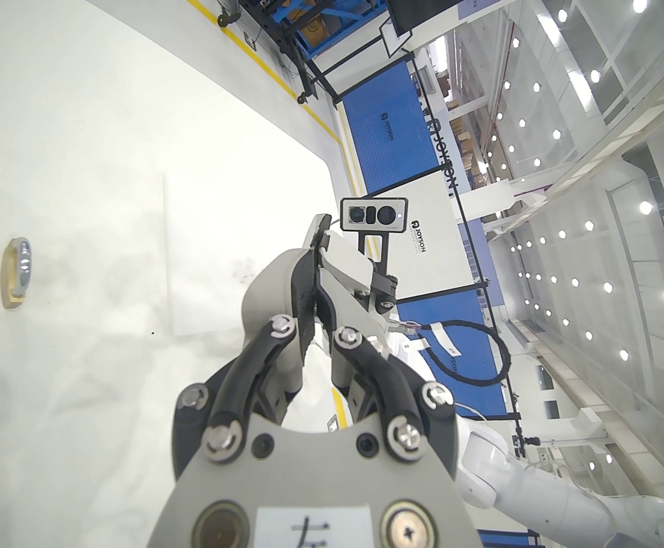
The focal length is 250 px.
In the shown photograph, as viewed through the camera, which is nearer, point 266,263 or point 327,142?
point 266,263

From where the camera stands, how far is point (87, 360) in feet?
0.658

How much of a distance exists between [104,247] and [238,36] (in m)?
2.329

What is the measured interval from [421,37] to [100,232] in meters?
3.828

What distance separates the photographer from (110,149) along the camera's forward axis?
0.798ft

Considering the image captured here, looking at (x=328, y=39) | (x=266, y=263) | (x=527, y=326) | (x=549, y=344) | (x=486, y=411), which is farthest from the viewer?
(x=527, y=326)

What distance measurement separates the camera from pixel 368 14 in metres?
2.333

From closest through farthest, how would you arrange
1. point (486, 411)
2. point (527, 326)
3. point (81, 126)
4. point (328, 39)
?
point (81, 126)
point (328, 39)
point (486, 411)
point (527, 326)

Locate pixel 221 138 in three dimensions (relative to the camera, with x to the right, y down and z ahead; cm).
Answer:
(-16.1, -21.7, 38.8)

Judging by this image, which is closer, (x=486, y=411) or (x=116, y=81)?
(x=116, y=81)

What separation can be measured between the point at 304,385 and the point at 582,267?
22.336ft

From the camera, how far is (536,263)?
5.924m

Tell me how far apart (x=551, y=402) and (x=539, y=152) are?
524.3 centimetres

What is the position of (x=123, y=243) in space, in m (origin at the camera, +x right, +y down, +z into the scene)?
(-0.201, -0.032, 0.242)

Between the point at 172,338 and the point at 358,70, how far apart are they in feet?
12.617

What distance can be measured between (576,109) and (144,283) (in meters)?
6.389

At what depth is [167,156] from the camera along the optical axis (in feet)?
0.985

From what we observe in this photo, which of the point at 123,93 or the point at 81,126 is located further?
the point at 123,93

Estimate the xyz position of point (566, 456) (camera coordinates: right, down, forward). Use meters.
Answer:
(4.575, 3.429, 4.161)

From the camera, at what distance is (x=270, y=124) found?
522 millimetres

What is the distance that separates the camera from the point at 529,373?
5.033 metres

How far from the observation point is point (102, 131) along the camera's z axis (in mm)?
239

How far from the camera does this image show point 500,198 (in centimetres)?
541.9
